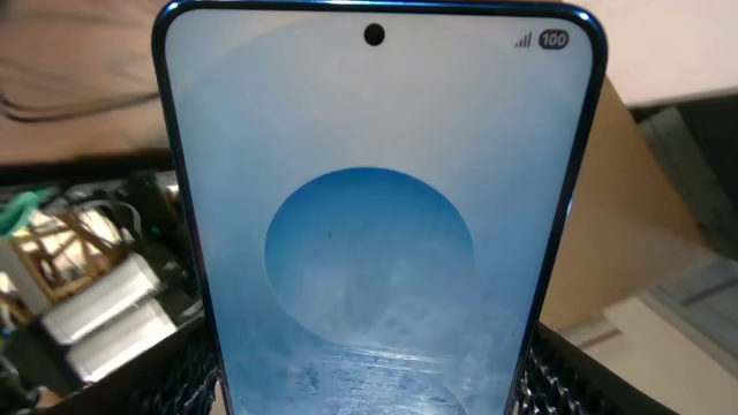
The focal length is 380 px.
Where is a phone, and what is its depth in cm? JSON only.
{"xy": [381, 121], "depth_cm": 6.5}
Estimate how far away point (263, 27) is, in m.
0.060
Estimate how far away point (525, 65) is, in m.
0.061
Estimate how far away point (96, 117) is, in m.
0.351
